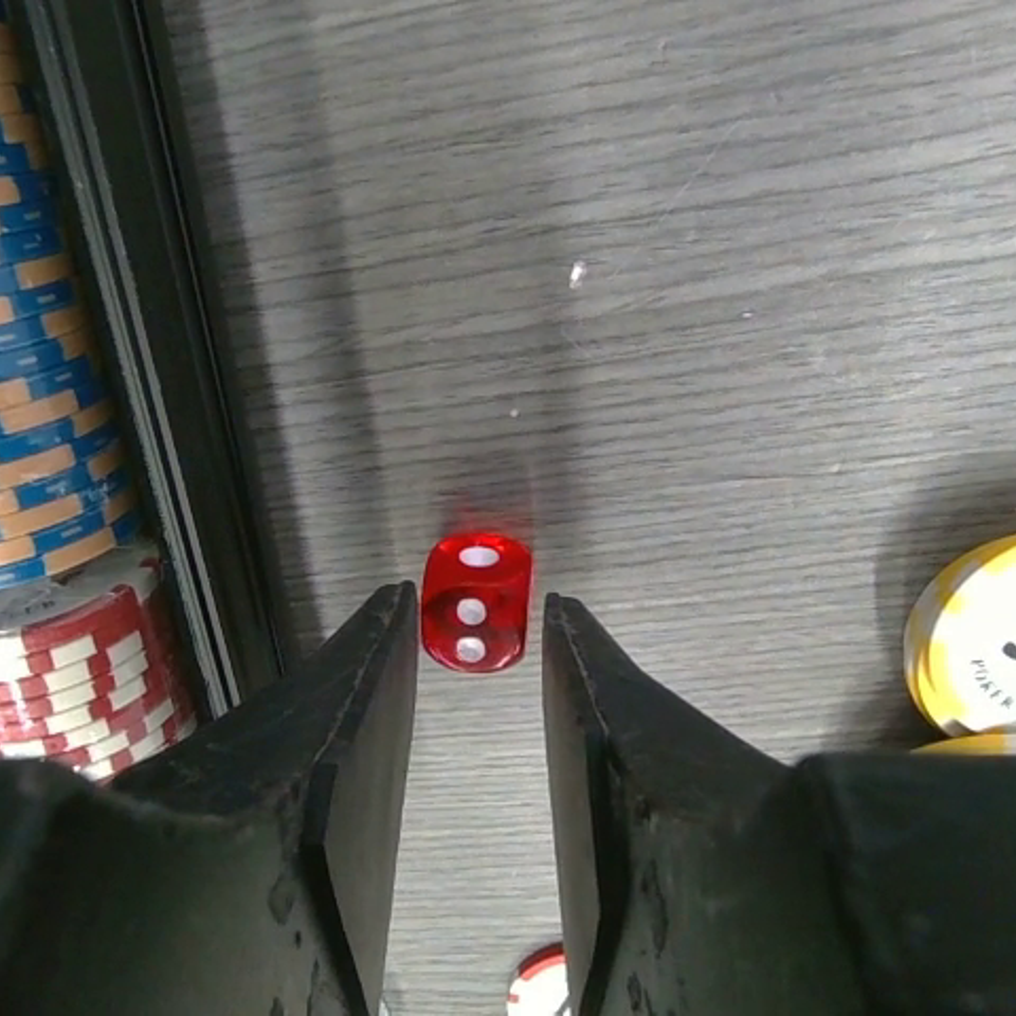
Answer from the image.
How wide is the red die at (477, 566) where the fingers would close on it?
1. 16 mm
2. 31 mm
1. 16 mm
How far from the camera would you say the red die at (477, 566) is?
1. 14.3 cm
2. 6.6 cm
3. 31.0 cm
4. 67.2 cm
1. 14.3 cm
